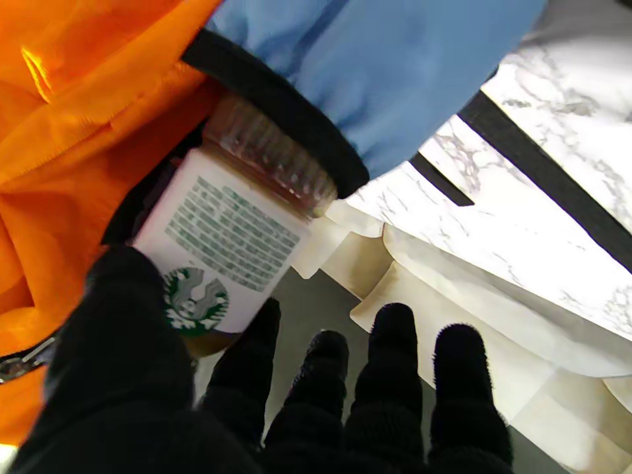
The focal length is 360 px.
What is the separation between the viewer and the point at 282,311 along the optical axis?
745 mm

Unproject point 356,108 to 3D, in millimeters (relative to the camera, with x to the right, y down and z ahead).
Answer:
(11, -36, 104)

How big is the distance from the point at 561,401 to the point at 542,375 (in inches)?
1.55

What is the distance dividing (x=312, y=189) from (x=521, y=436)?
0.603m

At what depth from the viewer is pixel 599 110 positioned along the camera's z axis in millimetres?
173

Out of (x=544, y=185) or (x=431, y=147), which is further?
(x=431, y=147)

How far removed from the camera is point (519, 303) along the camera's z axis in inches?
23.04

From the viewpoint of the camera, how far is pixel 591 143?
19.1 centimetres

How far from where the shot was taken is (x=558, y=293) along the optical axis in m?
0.362

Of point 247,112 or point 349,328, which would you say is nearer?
point 247,112

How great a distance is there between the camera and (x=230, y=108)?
0.104 m

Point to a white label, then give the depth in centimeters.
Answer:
(230, 230), 10.1 centimeters

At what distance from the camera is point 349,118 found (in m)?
0.105

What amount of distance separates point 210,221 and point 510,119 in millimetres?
188

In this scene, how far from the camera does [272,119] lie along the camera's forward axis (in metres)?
0.102

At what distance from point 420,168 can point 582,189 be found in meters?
0.127

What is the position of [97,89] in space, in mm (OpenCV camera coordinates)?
(-66, -44, 104)

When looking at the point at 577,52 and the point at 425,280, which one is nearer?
the point at 577,52
